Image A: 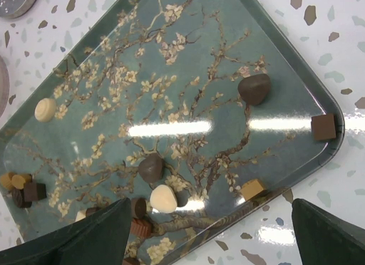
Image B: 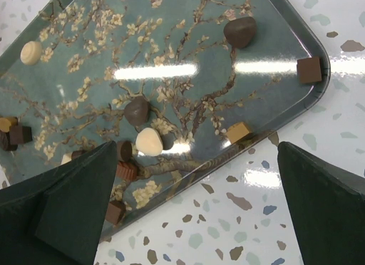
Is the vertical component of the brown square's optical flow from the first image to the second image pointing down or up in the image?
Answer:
up
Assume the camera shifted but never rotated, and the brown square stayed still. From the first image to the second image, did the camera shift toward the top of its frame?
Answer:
no
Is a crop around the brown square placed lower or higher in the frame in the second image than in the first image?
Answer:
higher
